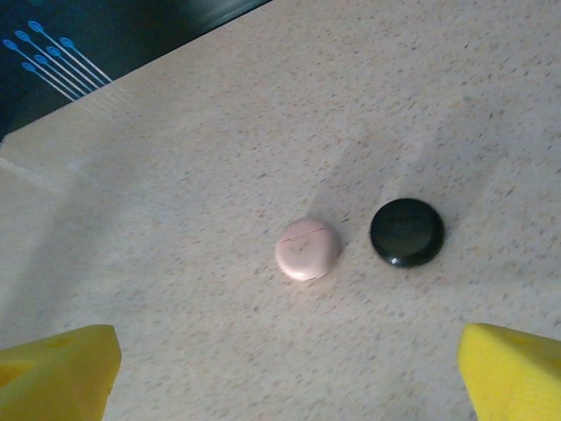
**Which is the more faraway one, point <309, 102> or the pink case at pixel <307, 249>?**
point <309, 102>

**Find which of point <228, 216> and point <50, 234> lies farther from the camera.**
point <50, 234>

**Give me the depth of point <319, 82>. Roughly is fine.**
35 cm

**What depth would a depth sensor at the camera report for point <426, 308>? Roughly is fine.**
22 cm

